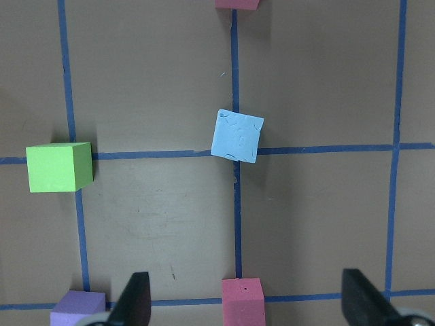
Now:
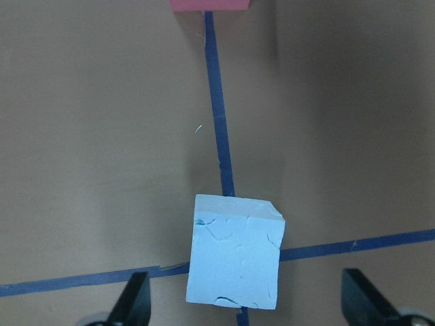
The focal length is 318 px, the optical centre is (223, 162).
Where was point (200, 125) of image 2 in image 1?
[224, 73]
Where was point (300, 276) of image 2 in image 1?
[271, 164]
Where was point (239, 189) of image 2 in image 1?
[242, 110]
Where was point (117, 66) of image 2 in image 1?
[183, 35]
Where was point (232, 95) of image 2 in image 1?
[243, 57]
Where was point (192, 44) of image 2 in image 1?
[224, 27]
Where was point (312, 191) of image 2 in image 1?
[282, 115]
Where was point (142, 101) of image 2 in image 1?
[194, 56]
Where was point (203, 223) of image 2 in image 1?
[223, 115]
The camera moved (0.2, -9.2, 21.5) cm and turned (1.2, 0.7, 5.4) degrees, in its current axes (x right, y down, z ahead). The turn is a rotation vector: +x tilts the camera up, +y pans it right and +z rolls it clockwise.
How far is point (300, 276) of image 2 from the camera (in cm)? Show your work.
Same point in image 1: (271, 164)
Lens distortion: small
Corrected for the turn = (271, 164) rotated by (-1.2, -0.7, -5.4) degrees = (267, 166)
Shift in y = 166 - 276 = -110 px
Pixels from centre = 166 - 162 = 4 px
Depth = (focal length * move down - pixels from centre * move ahead) / shift = (318 * (-9.2) - 4 * 21.5) / (-110) = (-2925.6 - 86) / (-110) = -3011.6 / (-110) = 27.4 cm
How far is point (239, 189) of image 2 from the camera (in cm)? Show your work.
Same point in image 1: (242, 110)
Lens distortion: small
Corrected for the turn = (242, 110) rotated by (-1.2, -0.7, -5.4) degrees = (233, 115)
Shift in y = 115 - 189 = -74 px
Pixels from centre = 115 - 162 = -47 px
Depth = (focal length * move down - pixels from centre * move ahead) / shift = (318 * (-9.2) - (-47) * 21.5) / (-74) = (-2925.6 - (-1010.5)) / (-74) = -1915.1 / (-74) = 25.9 cm
